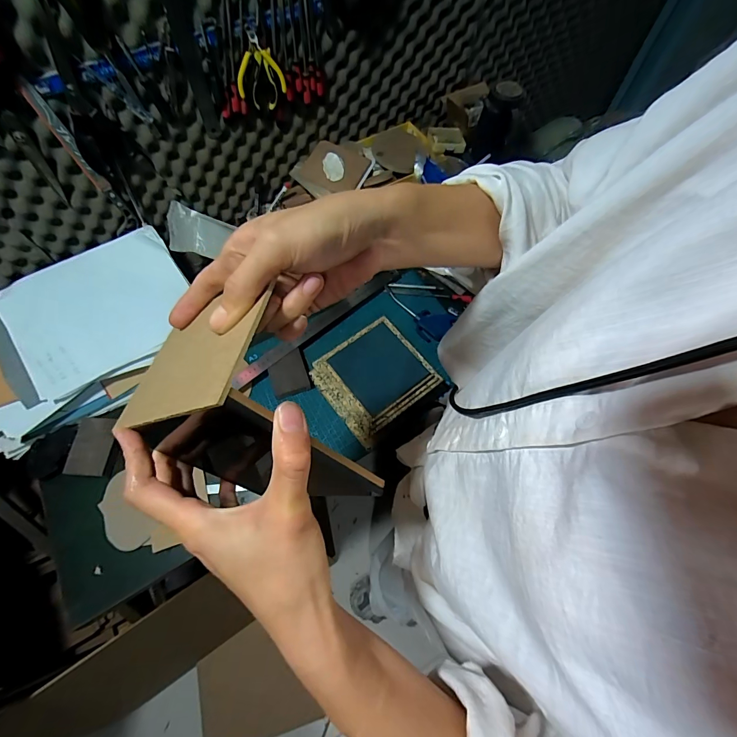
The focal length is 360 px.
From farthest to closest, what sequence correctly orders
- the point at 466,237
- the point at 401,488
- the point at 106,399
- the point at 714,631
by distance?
the point at 106,399 > the point at 401,488 > the point at 466,237 > the point at 714,631

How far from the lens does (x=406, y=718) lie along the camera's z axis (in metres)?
0.203

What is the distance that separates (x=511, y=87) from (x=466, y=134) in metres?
0.138

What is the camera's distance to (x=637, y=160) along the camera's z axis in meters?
0.209

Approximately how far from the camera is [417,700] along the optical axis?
0.215m

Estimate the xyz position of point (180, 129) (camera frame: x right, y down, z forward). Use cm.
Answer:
(-32.5, -41.3, 60.3)

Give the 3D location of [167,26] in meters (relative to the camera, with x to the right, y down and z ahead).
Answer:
(-0.282, -0.479, 0.484)

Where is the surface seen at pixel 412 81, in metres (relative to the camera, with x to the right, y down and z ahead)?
(0.100, -0.664, 0.823)

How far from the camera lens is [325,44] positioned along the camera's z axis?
2.098ft

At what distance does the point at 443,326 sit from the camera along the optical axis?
77.5 centimetres

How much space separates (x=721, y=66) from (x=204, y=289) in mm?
315

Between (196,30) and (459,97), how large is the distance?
608 mm

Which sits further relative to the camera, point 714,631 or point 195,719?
point 195,719

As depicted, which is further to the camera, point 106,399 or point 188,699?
point 188,699

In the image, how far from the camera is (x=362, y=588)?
1216mm

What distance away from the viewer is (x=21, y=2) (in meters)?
0.399

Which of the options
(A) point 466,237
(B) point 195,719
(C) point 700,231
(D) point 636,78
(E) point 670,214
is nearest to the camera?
(C) point 700,231

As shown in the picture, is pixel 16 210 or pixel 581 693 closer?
pixel 581 693

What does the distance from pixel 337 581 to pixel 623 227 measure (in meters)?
1.314

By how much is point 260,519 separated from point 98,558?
58.4 cm

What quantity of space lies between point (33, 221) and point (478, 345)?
0.753 m

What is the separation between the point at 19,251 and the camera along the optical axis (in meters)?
0.620

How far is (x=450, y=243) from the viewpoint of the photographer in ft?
0.850
